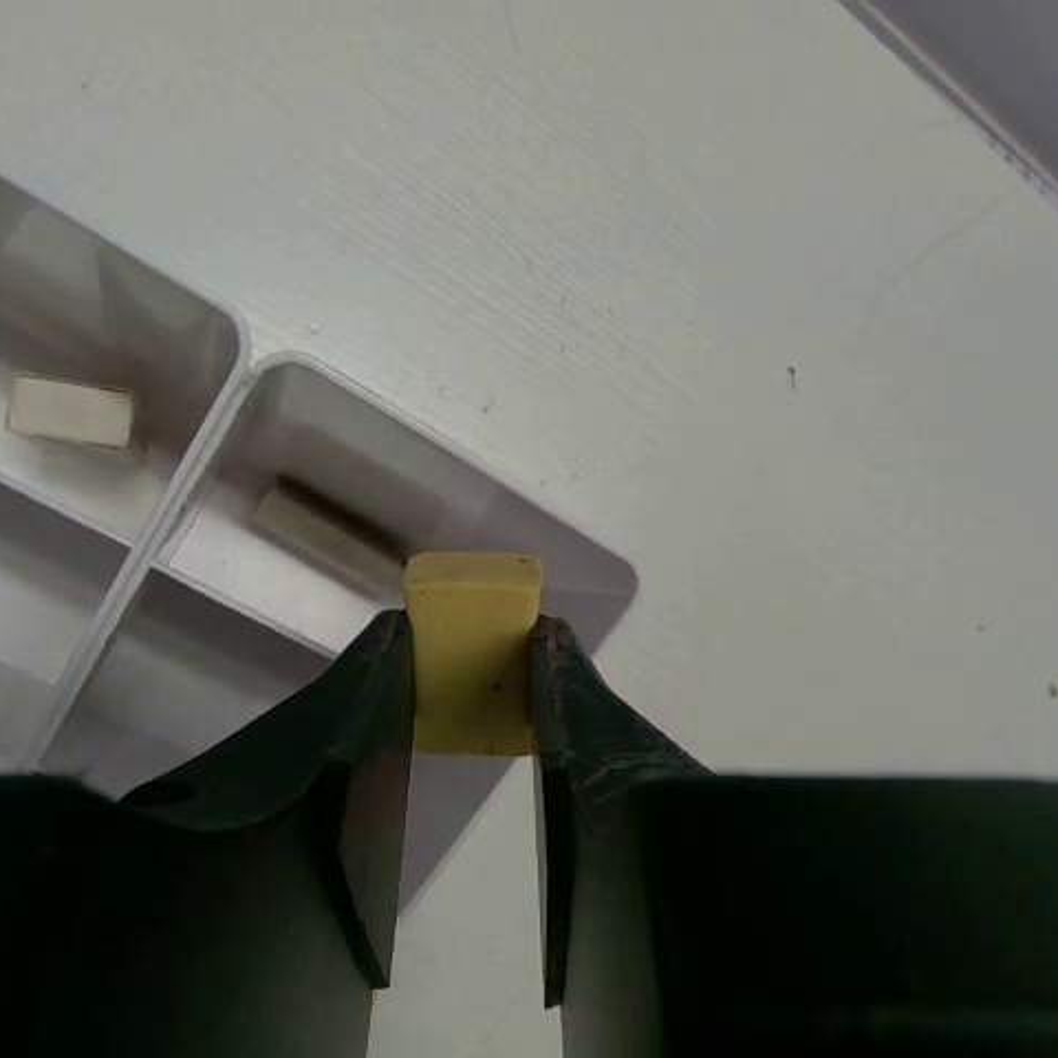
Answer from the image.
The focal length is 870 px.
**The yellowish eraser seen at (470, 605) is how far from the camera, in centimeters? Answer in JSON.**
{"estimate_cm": 13.8}

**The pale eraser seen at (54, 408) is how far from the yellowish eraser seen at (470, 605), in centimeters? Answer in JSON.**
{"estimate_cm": 14.9}

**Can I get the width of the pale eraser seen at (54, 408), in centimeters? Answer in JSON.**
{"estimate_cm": 1.6}

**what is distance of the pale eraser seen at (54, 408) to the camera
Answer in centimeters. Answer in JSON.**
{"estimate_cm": 22.5}

